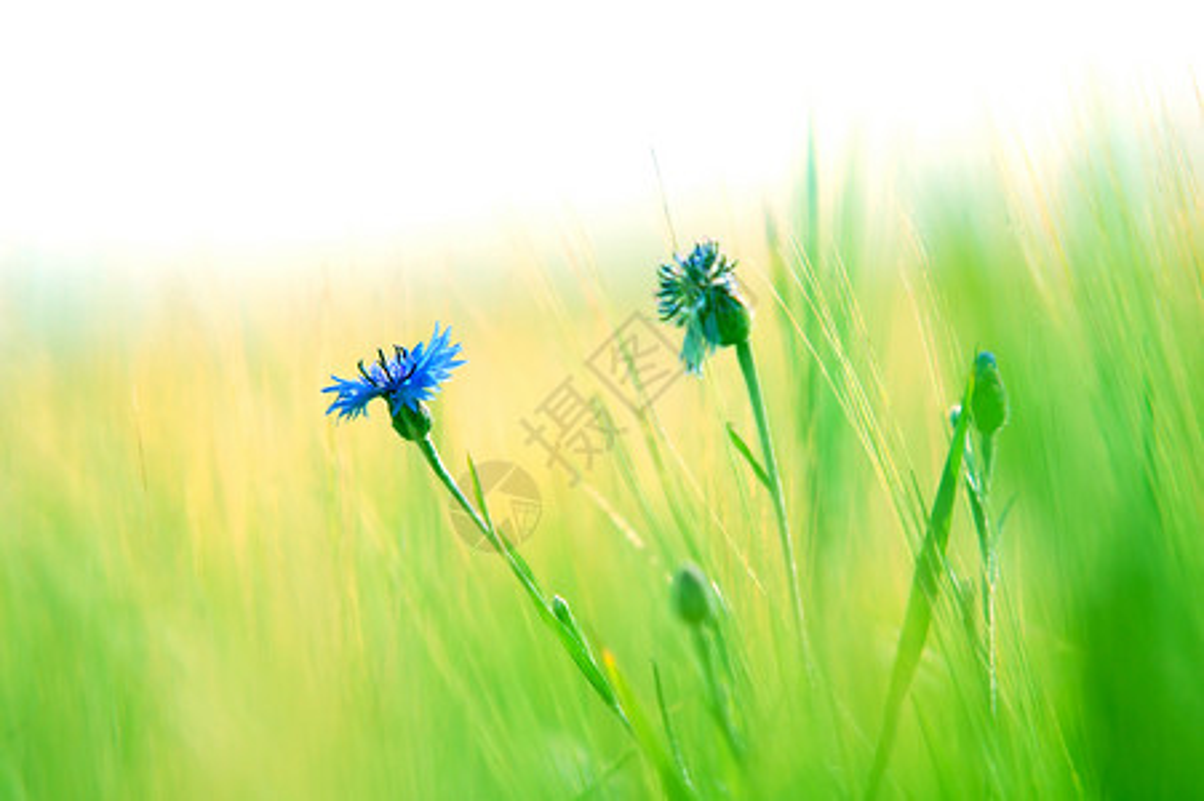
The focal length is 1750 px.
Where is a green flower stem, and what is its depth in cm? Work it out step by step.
Position in the image: (775, 492)
Edge pixels: (746, 340), (810, 671)
Apparent size = √((810 - 746)² + (671 - 340)²) = 337 px
Real size ≈ 8.1 cm
Depth = focal length · real size / apparent size = 1750 · 8.1 / 337 = 42.1 cm
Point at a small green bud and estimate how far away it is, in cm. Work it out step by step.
Position in the image: (989, 396)
Edge pixels: (983, 351), (989, 436)
Apparent size = √((989 - 983)² + (436 - 351)²) = 85 px
Real size ≈ 1.9 cm
Depth = focal length · real size / apparent size = 1750 · 1.9 / 85 = 39.1 cm
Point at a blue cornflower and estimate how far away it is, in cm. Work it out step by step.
Position in the image: (399, 377)
Edge pixels: (327, 409), (457, 351)
Apparent size = √((457 - 327)² + (409 - 351)²) = 142 px
Real size ≈ 3.8 cm
Depth = focal length · real size / apparent size = 1750 · 3.8 / 142 = 46.8 cm
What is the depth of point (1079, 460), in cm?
40.8
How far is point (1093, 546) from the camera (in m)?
0.382
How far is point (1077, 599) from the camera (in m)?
0.371
